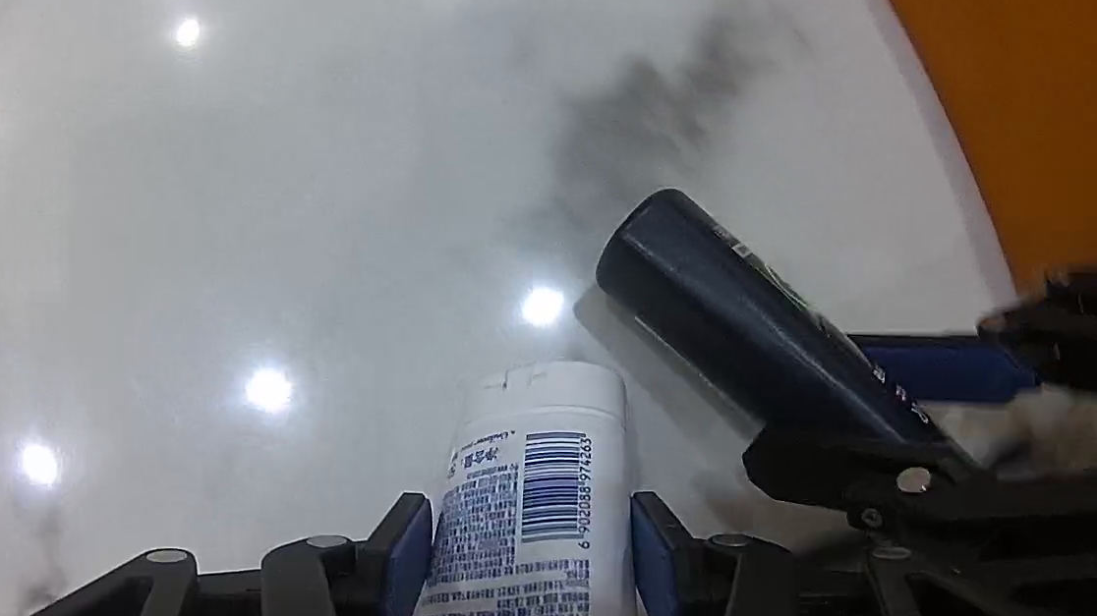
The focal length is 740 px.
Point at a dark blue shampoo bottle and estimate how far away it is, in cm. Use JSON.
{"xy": [729, 310], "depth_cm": 16.1}
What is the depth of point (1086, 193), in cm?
17.5
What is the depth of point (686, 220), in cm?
16.7
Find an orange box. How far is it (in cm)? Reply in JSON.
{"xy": [1025, 5], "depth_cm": 17.3}
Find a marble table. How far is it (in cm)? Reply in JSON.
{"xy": [237, 124], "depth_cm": 20.5}
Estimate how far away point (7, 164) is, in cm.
19.6
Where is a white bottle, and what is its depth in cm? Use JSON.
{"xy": [533, 518], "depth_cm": 13.8}
